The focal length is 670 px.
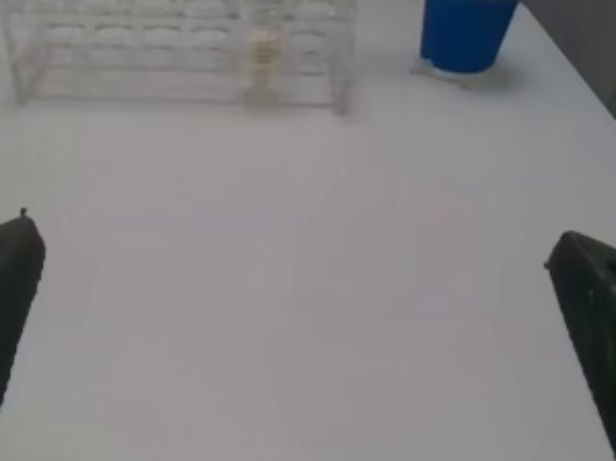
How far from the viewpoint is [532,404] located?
0.986 ft

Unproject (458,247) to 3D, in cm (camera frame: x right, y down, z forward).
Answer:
(8.2, 1.0, 38.0)

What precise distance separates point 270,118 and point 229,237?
13.3 cm

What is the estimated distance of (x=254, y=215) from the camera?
0.389 m

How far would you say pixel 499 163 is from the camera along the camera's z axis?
0.453 m

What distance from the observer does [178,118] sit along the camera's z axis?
46.6cm

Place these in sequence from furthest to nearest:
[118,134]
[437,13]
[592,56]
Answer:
[592,56]
[437,13]
[118,134]

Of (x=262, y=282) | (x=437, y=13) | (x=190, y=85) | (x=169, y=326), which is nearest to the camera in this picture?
(x=169, y=326)

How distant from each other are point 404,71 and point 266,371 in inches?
12.84

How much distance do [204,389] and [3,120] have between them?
0.897 ft

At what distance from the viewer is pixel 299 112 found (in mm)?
486

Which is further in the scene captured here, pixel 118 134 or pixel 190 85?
pixel 190 85

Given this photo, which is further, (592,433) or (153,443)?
(592,433)

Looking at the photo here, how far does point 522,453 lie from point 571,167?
0.767 feet

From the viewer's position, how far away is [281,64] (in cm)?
47.4

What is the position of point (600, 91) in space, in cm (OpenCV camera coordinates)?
(69.2, -32.8, 169.3)

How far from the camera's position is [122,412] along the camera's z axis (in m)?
0.275

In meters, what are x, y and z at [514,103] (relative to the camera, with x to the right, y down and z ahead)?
(0.151, -0.093, 0.520)

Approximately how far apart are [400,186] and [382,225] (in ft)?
0.139

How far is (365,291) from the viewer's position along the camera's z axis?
0.347 metres

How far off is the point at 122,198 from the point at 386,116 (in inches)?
7.93

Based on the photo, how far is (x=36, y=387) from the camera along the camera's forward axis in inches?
11.05

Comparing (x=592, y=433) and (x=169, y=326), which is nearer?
(x=592, y=433)
